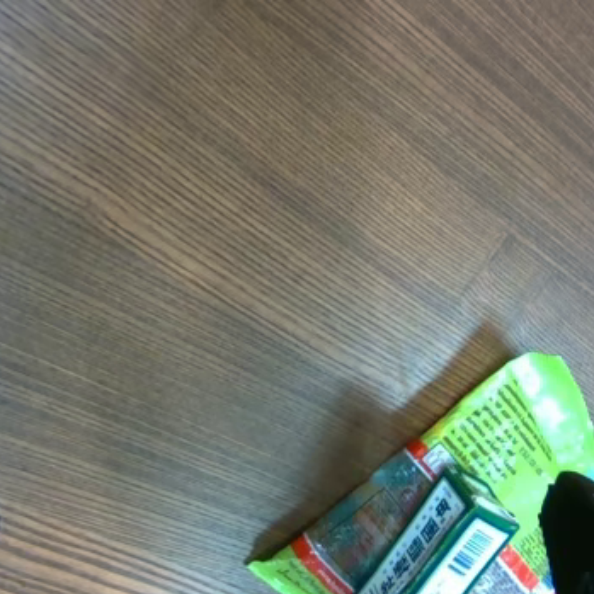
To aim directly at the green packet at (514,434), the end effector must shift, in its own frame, down.
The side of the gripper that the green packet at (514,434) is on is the right.
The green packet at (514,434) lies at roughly 27.0 centimetres from the camera.
